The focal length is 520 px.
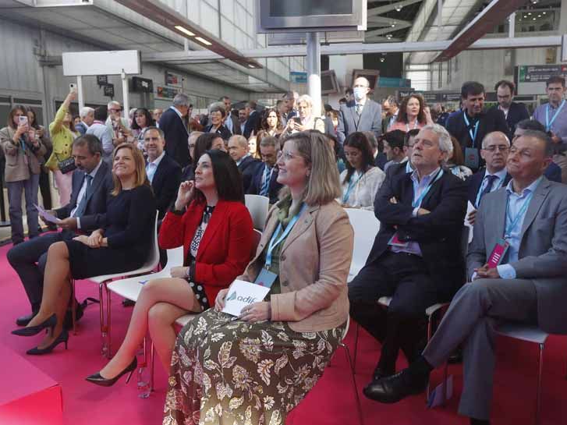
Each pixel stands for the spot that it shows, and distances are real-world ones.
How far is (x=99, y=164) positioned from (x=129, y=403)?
1.75 m

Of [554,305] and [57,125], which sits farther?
[57,125]

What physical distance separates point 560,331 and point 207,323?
1.52 meters

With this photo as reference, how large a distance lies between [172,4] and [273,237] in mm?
10966

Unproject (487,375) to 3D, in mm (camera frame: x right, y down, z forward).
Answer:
(861, 690, 2197)

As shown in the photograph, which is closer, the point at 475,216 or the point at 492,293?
the point at 492,293

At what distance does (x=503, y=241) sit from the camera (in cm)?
248

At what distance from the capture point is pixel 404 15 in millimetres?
23386

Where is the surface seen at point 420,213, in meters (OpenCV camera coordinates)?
(0.72, 0.00, 2.72)

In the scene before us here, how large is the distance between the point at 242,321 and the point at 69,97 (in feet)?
16.3

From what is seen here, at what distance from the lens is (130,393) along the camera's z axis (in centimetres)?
273

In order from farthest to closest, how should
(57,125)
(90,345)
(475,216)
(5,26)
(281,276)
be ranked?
1. (5,26)
2. (57,125)
3. (90,345)
4. (475,216)
5. (281,276)

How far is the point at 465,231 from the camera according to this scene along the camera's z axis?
2.86 m

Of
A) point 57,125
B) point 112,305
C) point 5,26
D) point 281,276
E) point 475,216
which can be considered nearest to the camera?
point 281,276

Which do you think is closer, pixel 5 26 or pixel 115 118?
pixel 115 118

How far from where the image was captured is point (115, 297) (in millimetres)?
4373

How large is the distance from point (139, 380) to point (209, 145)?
2.03 metres

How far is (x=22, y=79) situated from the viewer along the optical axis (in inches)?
477

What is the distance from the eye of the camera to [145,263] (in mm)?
3436

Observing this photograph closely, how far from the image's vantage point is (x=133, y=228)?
128 inches

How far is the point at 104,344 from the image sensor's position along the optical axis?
131 inches

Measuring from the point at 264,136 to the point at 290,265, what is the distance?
3302 millimetres

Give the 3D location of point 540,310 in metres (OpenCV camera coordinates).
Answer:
(1.12, 0.43, 2.26)
